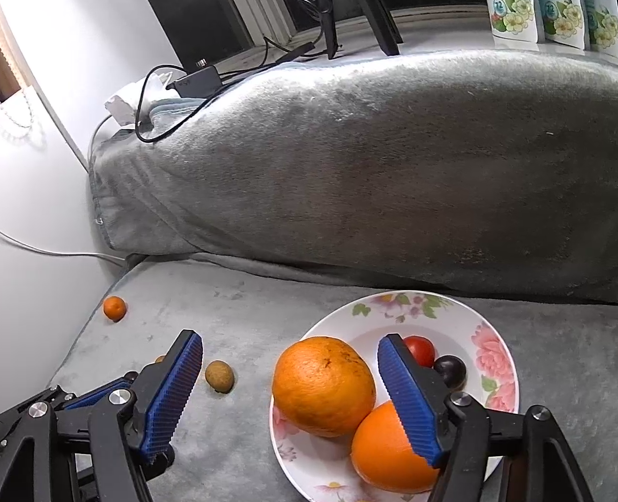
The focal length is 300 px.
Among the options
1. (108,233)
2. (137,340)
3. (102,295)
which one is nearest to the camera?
(137,340)

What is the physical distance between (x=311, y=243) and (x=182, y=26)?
764mm

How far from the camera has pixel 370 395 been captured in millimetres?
171

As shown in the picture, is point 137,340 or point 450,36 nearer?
point 450,36

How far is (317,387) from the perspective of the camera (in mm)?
161

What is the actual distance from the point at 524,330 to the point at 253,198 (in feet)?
0.872

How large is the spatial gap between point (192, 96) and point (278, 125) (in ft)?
0.655

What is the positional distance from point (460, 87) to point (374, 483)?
0.761 feet

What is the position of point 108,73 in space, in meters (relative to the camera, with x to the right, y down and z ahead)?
(-0.359, -0.333, 0.393)

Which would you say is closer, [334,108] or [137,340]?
[334,108]

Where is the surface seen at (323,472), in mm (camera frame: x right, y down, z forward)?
(13, 150, 165)

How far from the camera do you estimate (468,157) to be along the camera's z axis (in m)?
0.166

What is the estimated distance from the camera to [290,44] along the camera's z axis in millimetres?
812

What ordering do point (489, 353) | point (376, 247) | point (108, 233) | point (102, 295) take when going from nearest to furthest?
1. point (489, 353)
2. point (376, 247)
3. point (108, 233)
4. point (102, 295)

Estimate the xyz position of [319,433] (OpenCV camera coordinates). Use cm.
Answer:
(0.8, 11.4, 16.5)

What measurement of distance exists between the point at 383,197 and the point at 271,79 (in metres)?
0.124

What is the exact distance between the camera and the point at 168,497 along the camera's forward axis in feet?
0.590

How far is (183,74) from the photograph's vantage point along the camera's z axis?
0.341 m

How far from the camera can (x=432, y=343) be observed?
0.711 ft

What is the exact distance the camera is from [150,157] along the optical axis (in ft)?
0.955

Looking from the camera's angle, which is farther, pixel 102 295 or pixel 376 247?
pixel 102 295

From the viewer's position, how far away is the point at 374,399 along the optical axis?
175mm

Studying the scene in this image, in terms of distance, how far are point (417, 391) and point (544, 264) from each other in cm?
19.8
